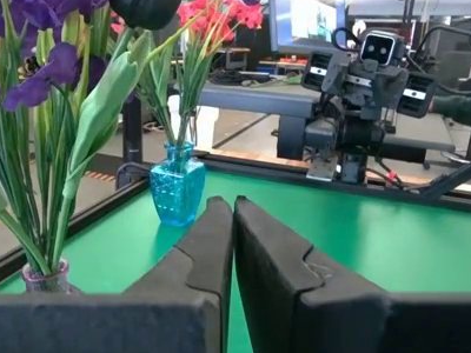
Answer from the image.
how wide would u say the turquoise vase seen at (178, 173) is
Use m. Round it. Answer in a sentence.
For the turquoise vase seen at (178, 173), the width is 0.08 m.
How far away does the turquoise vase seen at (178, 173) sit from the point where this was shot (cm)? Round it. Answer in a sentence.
The turquoise vase seen at (178, 173) has a depth from the camera of 56 cm.
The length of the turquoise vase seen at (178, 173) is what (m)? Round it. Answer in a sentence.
At full length, the turquoise vase seen at (178, 173) measures close to 0.12 m.
